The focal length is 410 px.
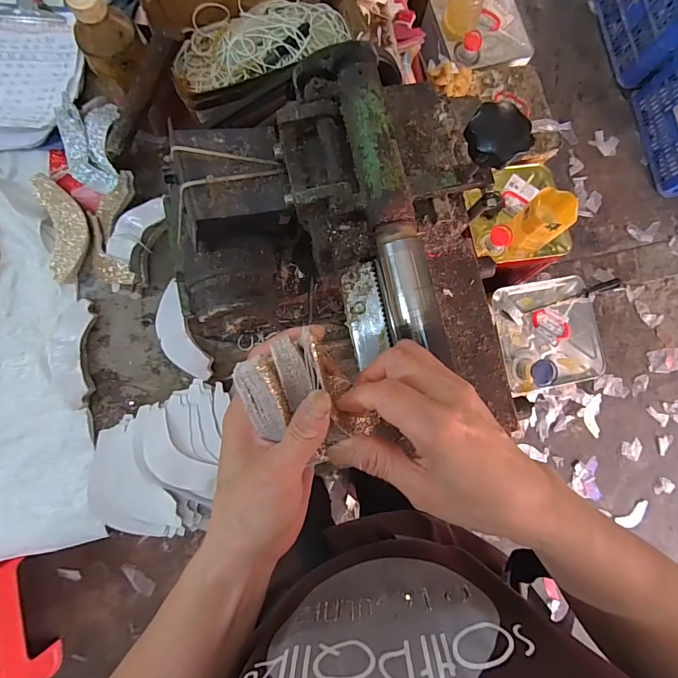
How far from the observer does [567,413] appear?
1255 millimetres

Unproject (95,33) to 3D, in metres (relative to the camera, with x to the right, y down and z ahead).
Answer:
(-0.253, -0.322, 0.428)

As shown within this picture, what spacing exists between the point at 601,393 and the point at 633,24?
122.0 cm

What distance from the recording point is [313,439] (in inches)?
8.86

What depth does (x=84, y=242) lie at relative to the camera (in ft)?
1.811

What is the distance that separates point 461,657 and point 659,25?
1.724 meters

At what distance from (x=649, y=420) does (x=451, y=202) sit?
4.448 ft

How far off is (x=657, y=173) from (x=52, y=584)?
2162mm

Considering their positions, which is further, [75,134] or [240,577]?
[75,134]

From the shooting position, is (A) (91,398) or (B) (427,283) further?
(A) (91,398)

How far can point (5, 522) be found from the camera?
535mm

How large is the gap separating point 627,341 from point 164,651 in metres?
1.465

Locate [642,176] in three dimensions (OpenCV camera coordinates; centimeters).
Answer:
(105.3, -56.7, 130.3)

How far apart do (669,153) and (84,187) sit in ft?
5.360

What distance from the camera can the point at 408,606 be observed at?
0.883ft

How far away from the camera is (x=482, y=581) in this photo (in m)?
0.281

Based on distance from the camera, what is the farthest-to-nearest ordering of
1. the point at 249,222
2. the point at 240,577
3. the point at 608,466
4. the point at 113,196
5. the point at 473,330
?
the point at 608,466, the point at 113,196, the point at 249,222, the point at 473,330, the point at 240,577

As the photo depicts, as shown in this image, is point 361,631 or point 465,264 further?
point 465,264

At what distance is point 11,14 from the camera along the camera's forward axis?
57.9 cm

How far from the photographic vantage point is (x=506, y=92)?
0.938m

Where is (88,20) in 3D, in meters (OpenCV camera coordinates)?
(-0.246, -0.319, 0.405)

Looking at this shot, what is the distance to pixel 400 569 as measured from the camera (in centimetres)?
31.3

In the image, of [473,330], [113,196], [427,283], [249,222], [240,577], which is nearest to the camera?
[240,577]
